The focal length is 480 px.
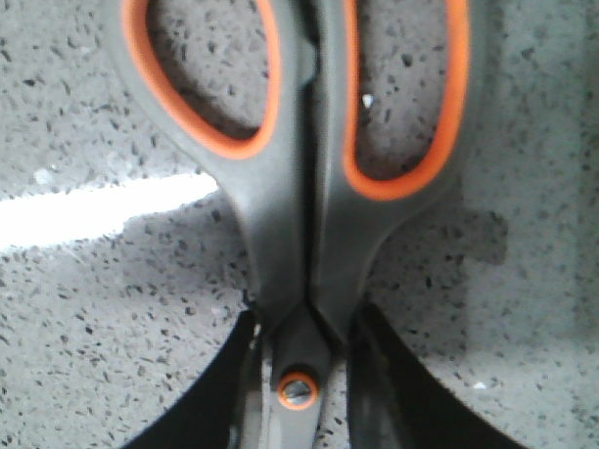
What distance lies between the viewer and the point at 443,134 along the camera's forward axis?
0.337ft

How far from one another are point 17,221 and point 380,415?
0.326 feet

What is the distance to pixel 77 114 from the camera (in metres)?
0.112

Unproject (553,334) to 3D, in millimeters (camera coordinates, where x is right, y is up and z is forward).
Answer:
(67, -29, 127)

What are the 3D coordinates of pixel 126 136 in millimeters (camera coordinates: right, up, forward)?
(-41, 21, 113)

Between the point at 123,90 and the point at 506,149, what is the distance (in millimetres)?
90

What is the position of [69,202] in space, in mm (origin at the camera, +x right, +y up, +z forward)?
(-57, 6, 119)

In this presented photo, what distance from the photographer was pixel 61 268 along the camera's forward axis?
0.407 ft

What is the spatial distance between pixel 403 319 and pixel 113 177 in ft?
0.268

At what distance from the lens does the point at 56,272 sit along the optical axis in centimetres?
12.5

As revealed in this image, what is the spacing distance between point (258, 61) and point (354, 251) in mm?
48

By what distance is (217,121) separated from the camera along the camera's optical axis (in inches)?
4.34

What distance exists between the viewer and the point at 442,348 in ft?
0.424

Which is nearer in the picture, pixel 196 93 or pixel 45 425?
pixel 196 93

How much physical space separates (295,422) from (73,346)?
0.206 feet

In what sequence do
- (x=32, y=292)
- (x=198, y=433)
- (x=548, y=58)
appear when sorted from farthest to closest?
(x=32, y=292) > (x=548, y=58) > (x=198, y=433)

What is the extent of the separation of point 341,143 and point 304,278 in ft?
0.108

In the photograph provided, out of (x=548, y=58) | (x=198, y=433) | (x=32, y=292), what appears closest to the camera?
(x=198, y=433)

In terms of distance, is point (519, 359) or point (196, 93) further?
point (519, 359)

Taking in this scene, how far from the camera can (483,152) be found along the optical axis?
0.113 m

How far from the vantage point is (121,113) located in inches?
4.40

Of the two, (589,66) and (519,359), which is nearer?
(589,66)

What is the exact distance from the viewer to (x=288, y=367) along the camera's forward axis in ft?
0.393
